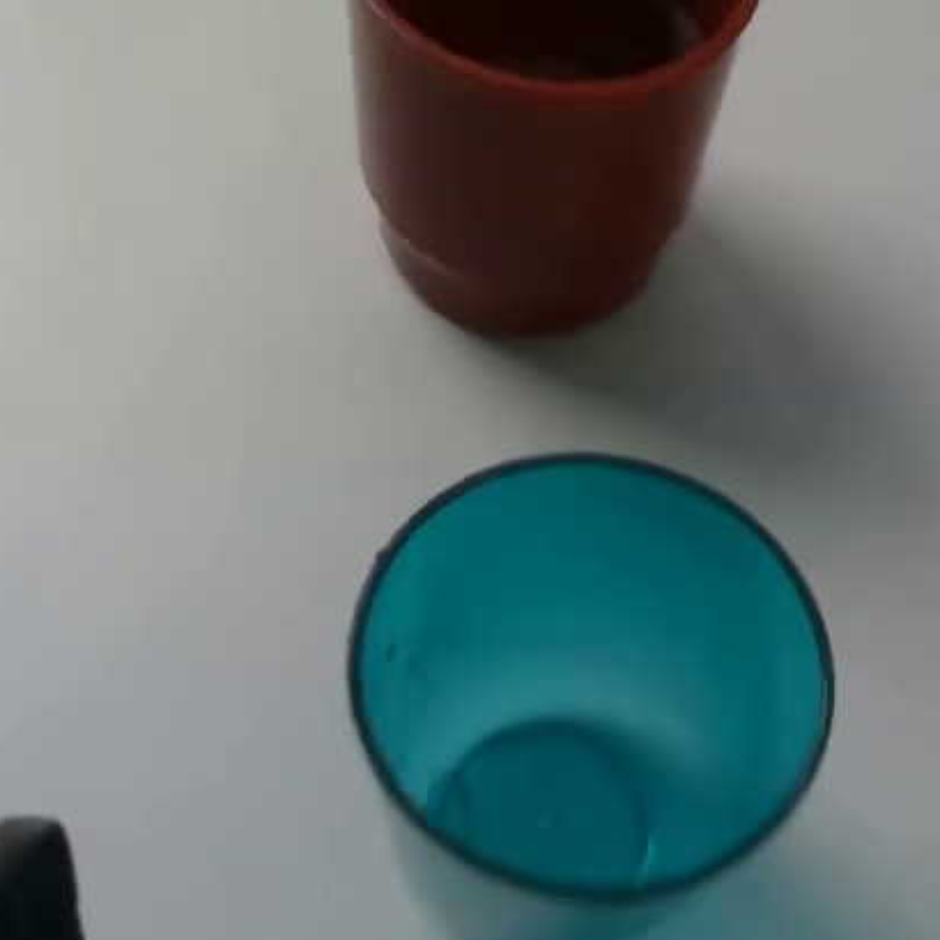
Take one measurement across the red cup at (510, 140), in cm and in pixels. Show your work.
True size ≈ 7.2 cm
Endpoints: (359, 140), (706, 140)
Size in pixels = 706 - 359 = 347 px
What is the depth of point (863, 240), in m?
0.35
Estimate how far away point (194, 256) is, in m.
0.33
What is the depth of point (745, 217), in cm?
35.3
